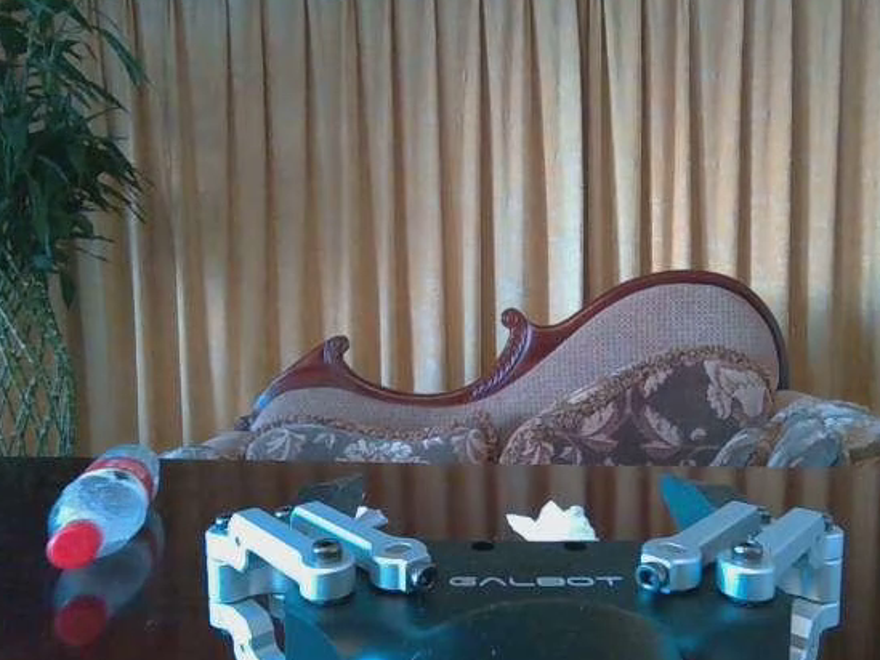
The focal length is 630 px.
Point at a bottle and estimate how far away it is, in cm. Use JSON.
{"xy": [100, 510], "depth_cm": 49.6}
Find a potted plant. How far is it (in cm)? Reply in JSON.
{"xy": [53, 170], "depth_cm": 189.8}
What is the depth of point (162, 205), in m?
2.59
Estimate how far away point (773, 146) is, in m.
2.35
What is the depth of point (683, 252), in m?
2.42
